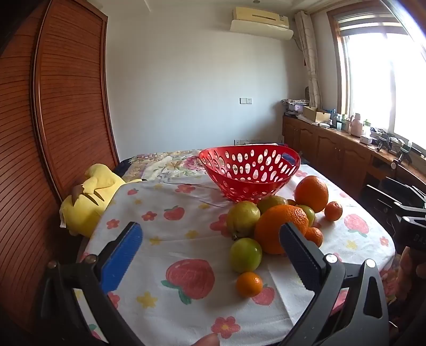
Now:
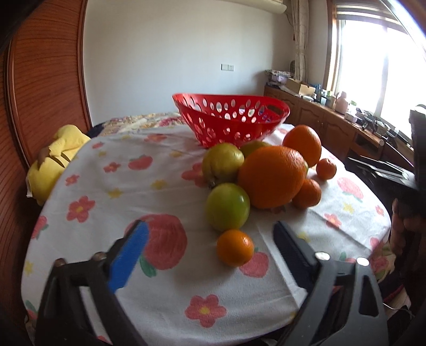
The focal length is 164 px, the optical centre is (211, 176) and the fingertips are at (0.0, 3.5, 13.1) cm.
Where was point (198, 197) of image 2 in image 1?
[224, 245]
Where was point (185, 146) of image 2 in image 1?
[212, 197]
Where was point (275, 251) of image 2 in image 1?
[280, 286]
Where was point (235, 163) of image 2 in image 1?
[253, 219]
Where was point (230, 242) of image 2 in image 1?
[245, 281]
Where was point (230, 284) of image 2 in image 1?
[244, 310]
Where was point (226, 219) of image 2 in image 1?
[243, 265]
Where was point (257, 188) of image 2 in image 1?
[268, 241]
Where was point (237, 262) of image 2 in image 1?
[250, 294]
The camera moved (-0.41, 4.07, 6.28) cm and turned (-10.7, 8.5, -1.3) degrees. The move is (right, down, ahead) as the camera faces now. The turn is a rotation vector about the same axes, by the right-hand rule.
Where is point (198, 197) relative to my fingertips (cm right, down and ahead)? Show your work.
Match in image 1: (224, 245)
Lens distortion: too large to triangulate
Depth ≈ 22.6 cm
Right of the camera = (x - centre x) · depth / focal length = (198 - 211) · 22.6 / 164 = -1.8 cm
Down from the camera = (y - centre y) · depth / focal length = (197 - 176) · 22.6 / 164 = 2.9 cm
Offset = (right, down, depth) - fingertips = (-1.8, 2.9, 22.6) - (0.0, 3.5, 13.1) = (-1.8, -0.6, 9.5) cm
Between the fingers? no
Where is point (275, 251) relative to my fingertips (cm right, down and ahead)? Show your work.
Match in image 1: (280, 286)
Lens distortion: too large to triangulate
Depth ≈ 16.2 cm
Right of the camera ≈ 7.2 cm
Down from the camera ≈ 8.6 cm
Offset = (right, down, depth) - fingertips = (7.2, 8.6, 16.2) - (0.0, 3.5, 13.1) = (7.2, 5.1, 3.1) cm
Between the fingers? no
